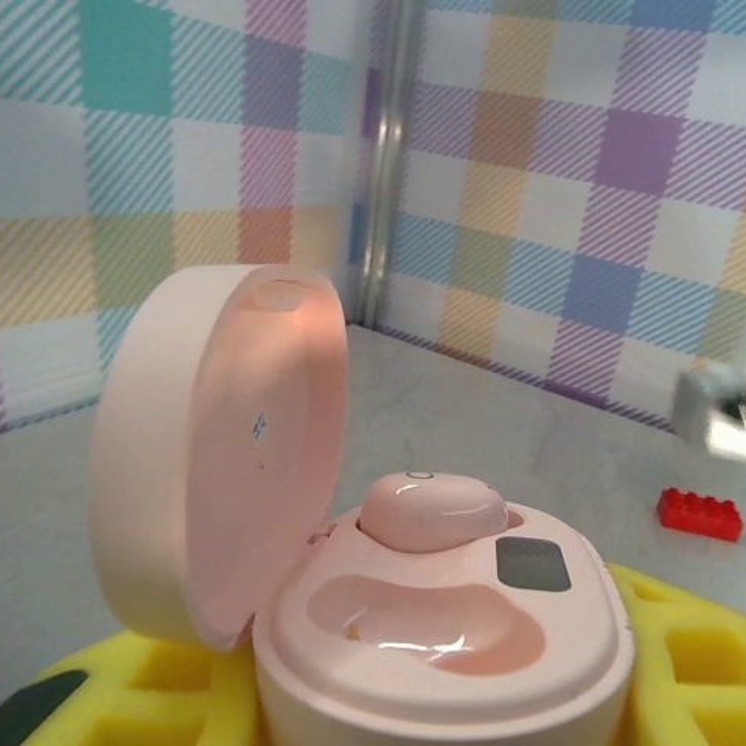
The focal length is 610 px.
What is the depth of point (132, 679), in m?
0.058
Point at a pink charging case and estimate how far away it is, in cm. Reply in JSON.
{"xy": [490, 637], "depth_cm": 6.0}
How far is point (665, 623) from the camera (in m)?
0.068
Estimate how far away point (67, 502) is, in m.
0.427
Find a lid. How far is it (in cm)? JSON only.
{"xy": [218, 442], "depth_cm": 6.4}
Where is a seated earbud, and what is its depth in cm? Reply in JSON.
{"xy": [414, 512], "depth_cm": 7.8}
